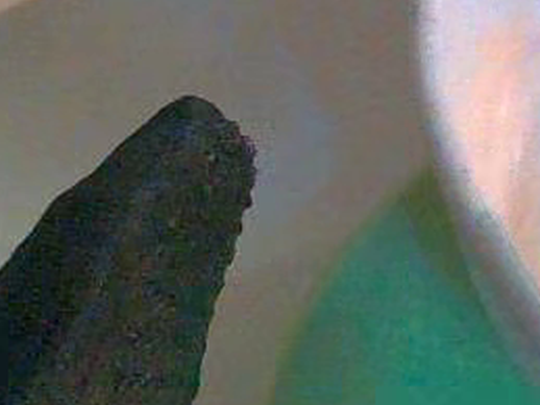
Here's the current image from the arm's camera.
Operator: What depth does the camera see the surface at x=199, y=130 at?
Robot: 9.4 cm
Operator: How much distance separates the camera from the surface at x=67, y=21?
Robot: 22.8 cm
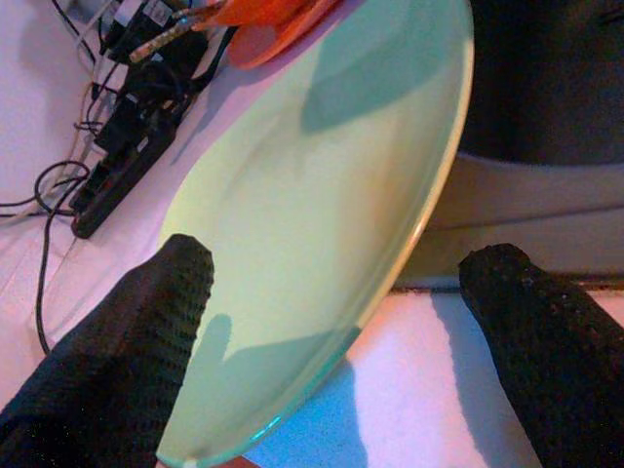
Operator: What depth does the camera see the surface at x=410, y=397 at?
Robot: 11.8 cm
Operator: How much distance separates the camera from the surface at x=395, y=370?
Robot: 12.5 cm
